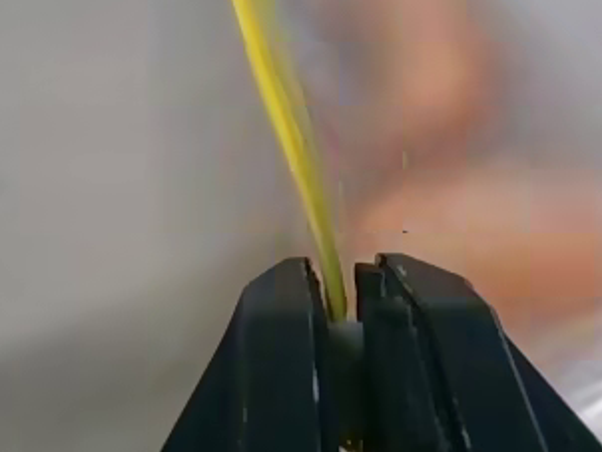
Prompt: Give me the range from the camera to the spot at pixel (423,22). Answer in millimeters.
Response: Approx. 264 millimeters.

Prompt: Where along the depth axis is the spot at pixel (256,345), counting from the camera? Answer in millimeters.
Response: Approx. 74 millimeters.

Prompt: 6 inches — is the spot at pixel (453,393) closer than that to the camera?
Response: Yes.

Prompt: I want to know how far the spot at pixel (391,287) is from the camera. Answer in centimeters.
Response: Approx. 8.6 centimeters.

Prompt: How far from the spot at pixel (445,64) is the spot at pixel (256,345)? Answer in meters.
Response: Approx. 0.197 meters.

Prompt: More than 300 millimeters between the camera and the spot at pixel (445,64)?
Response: No.

